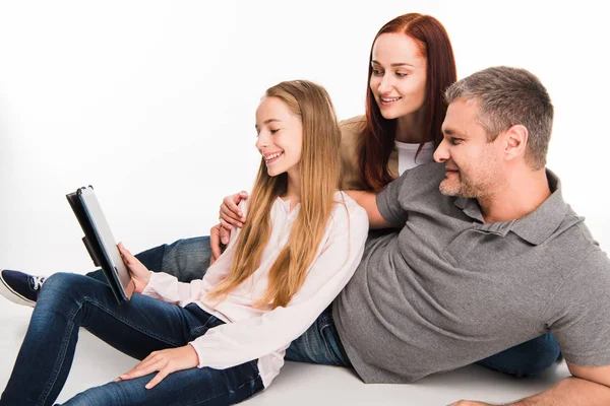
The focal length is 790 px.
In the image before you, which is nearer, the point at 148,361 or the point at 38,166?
the point at 148,361

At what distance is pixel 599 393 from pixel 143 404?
4.32 ft

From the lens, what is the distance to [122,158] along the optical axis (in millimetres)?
5215

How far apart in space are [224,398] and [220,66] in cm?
345

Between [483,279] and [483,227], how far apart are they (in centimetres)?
17

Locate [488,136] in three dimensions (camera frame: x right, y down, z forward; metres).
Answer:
(0.57, -0.21, 2.48)

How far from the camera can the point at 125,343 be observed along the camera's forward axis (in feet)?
8.45

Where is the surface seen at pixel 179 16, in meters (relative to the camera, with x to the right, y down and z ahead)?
(-0.89, -1.32, 5.59)

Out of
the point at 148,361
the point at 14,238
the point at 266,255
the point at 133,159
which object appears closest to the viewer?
the point at 148,361

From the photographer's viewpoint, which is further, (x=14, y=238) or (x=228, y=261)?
(x=14, y=238)

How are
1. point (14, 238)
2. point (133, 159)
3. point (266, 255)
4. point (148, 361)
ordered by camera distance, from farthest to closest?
point (133, 159) > point (14, 238) > point (266, 255) > point (148, 361)

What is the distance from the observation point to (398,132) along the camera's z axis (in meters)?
3.24

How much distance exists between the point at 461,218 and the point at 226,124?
2.99m

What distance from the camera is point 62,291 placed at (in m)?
2.38

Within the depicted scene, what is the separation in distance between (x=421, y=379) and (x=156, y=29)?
12.1 feet

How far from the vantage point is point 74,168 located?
202 inches

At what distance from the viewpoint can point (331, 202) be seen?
9.03 ft

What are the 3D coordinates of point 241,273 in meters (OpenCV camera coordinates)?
(-0.22, 0.25, 2.79)

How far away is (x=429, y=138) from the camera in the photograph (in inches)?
121

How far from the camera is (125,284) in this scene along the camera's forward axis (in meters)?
2.62

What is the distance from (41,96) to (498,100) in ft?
12.6

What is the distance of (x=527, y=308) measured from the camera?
7.75 ft
